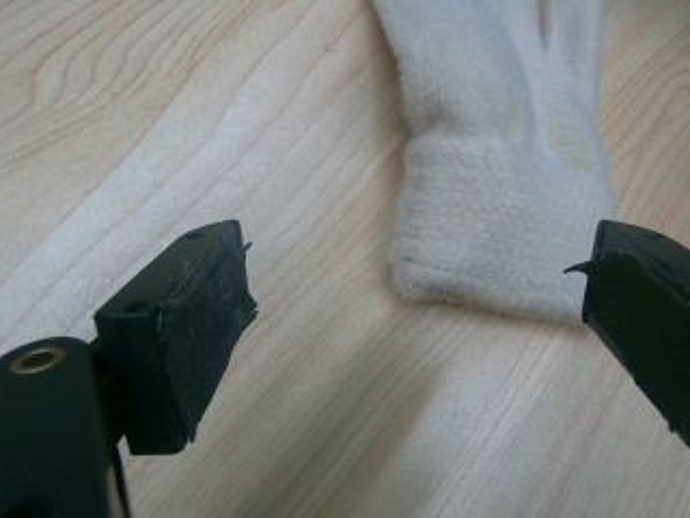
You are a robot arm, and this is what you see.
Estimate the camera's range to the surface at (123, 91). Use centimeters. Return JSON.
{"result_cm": 15.3}
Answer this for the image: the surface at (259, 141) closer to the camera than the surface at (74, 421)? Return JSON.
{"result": false}
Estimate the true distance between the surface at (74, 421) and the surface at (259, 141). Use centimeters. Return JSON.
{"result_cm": 11.1}
